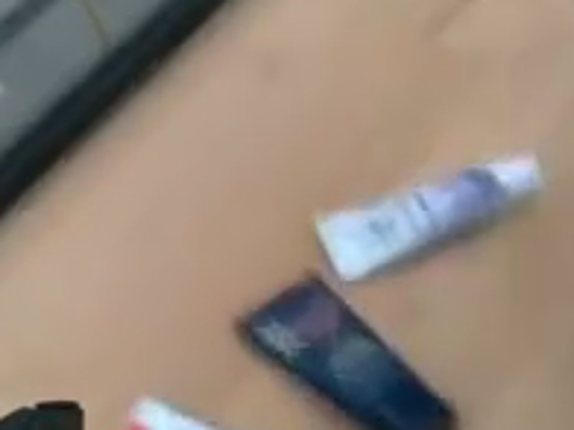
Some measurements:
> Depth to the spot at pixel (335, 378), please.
~369 millimeters
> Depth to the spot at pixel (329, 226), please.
~435 millimeters
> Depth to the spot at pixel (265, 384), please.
~392 millimeters
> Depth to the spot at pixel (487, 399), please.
~376 millimeters
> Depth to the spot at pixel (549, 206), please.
~437 millimeters
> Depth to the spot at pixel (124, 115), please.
~509 millimeters
